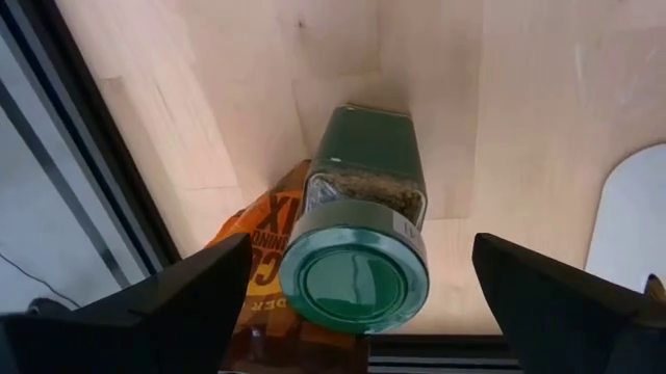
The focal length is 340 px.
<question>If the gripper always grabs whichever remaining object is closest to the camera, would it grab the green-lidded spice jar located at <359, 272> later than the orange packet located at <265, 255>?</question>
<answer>No</answer>
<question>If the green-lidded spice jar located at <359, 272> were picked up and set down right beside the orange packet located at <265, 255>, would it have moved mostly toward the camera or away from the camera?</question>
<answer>Away from the camera</answer>
